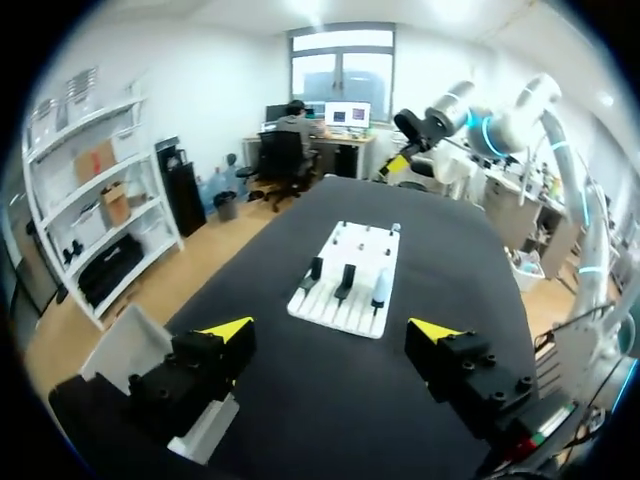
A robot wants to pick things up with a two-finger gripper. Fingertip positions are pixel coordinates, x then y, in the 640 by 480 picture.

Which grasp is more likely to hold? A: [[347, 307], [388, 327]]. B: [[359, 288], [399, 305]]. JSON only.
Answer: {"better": "B", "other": "misses"}

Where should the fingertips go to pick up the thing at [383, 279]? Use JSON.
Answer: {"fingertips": [[366, 291], [393, 297]]}

